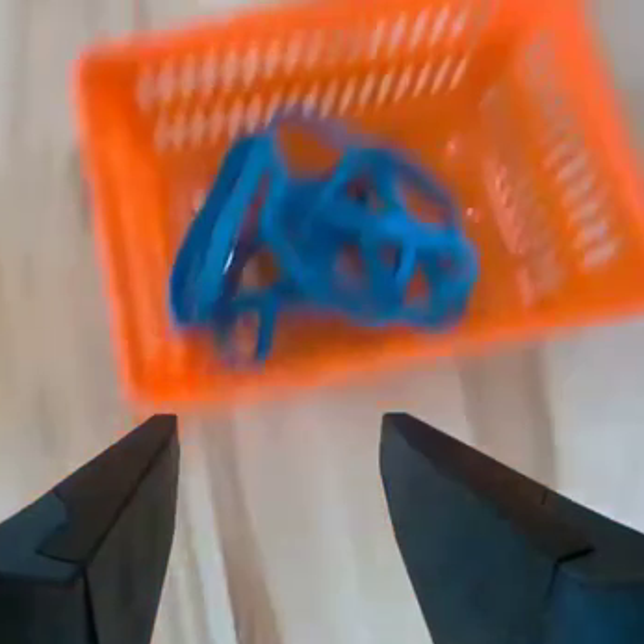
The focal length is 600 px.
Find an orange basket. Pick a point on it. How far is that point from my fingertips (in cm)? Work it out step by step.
Where the fingertips would meet: at (288, 444), depth ~ 11.0 cm
Orange basket: at (563, 188), depth ~ 19.3 cm
Ahead = object depth - fingertip depth = 19.3 - 11.0 = 8.3 cm
Right of the fingertips ~ 9.7 cm
Down from the fingertips ~ -6.8 cm
Total distance = sqrt(ahead**2 + right**2 + down**2) = sqrt(8.3**2 + 9.7**2 + (-6.8)**2) = 14.5 cm
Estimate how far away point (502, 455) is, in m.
0.21
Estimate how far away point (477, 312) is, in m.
0.21
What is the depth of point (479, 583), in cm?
7.3
